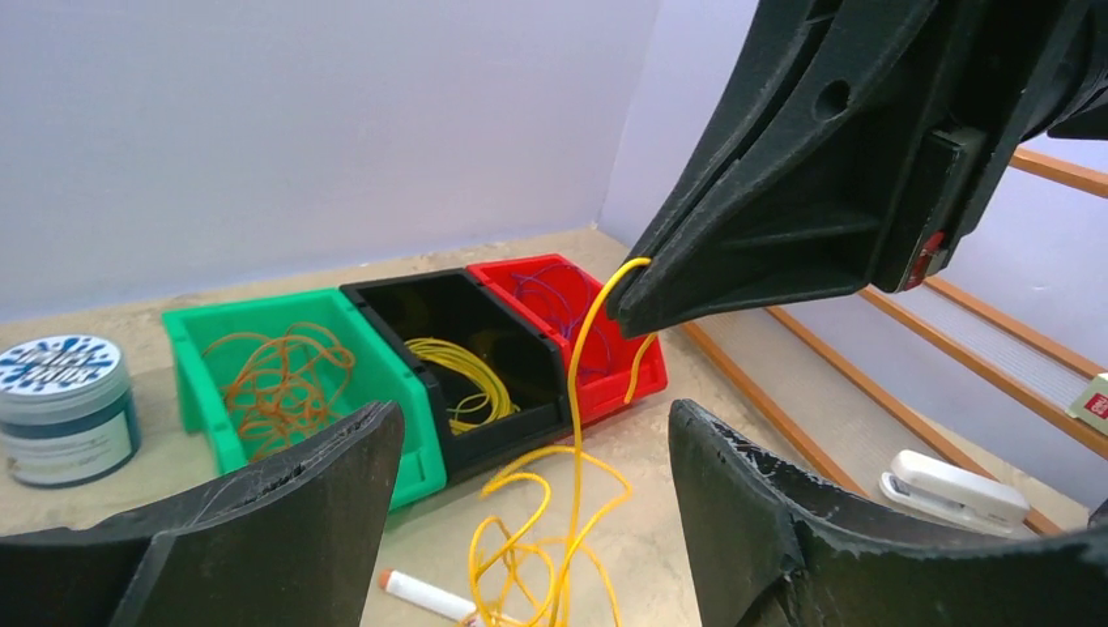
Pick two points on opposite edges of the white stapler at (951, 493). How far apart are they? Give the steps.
True size: about 11.0 cm
Endpoints: (890, 471), (1022, 520)
Size in pixels = sqrt((1022 - 890)^2 + (520 - 471)^2) = 141 px
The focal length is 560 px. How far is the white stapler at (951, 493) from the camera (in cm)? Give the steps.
Depth = focal length * true size / size in pixels = 560 * 11.0 / 141 = 43.7 cm
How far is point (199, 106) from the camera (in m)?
0.47
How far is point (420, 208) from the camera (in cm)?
68.2
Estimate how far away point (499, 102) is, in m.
0.69
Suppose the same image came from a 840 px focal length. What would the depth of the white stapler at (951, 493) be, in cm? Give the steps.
Depth = focal length * true size / size in pixels = 840 * 11.0 / 141 = 65.5 cm
